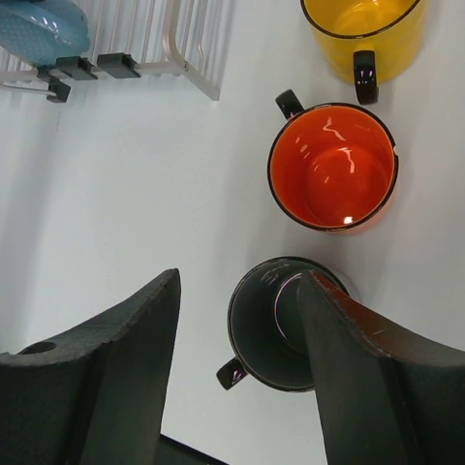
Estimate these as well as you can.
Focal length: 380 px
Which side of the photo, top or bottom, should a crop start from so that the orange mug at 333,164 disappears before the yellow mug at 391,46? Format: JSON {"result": "bottom"}
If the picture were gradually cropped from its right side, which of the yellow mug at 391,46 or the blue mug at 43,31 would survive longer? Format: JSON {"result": "the blue mug"}
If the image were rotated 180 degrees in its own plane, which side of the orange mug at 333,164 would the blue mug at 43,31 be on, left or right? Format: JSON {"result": "right"}
